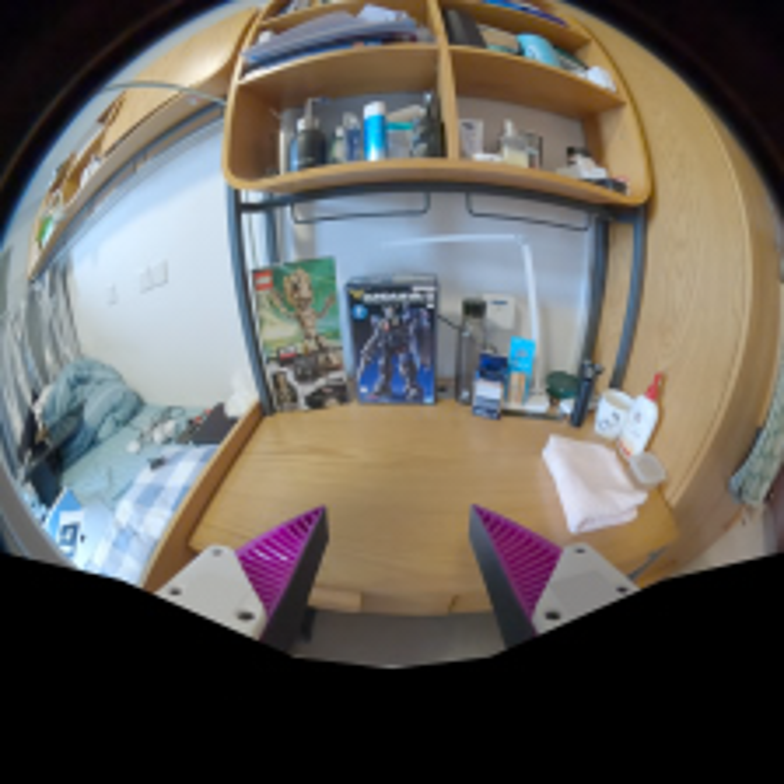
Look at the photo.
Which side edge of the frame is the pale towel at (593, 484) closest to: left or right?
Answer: right
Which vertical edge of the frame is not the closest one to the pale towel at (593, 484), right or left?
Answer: left
